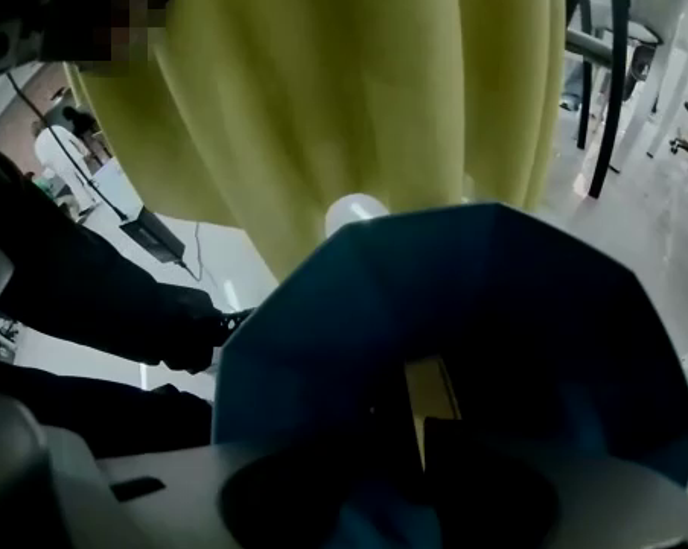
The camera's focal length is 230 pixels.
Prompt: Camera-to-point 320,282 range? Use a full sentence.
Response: The distance from the camera to point 320,282 is 134 mm.

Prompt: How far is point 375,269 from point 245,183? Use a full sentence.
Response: In the real scene, point 375,269 and point 245,183 are separated by 140 mm, point to point.

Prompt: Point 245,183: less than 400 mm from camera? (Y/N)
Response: Y

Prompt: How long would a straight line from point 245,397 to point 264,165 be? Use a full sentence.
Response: The vector from point 245,397 to point 264,165 has a length of 176 mm.

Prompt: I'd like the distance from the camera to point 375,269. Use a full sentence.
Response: In this image, the depth of point 375,269 is roughly 147 mm.

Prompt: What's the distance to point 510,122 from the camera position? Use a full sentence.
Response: From the viewpoint of this photo, point 510,122 is 164 mm away.

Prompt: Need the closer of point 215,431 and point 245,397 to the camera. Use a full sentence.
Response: Looking at point 215,431 and point 245,397, the camera sits closer to point 215,431.

